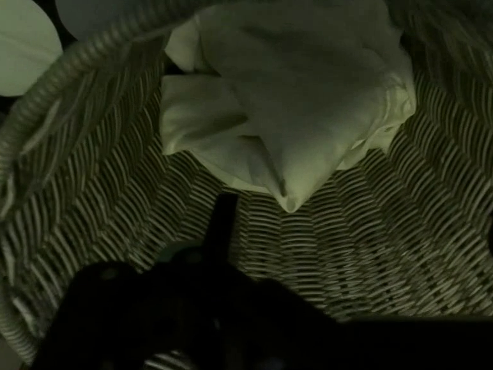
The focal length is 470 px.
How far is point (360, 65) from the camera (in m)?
0.34
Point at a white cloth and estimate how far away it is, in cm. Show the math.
Pixel: (304, 75)
Edge pixels: (160, 123), (414, 83)
Apparent size = √((414 − 160)² + (123 − 83)²) = 257 px
Physical size ≈ 19.0 cm
Depth = focal length × physical size ÷ apparent size = 470 × 19.0 ÷ 257 = 34.7 cm
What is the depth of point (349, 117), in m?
0.33
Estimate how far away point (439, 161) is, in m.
0.34
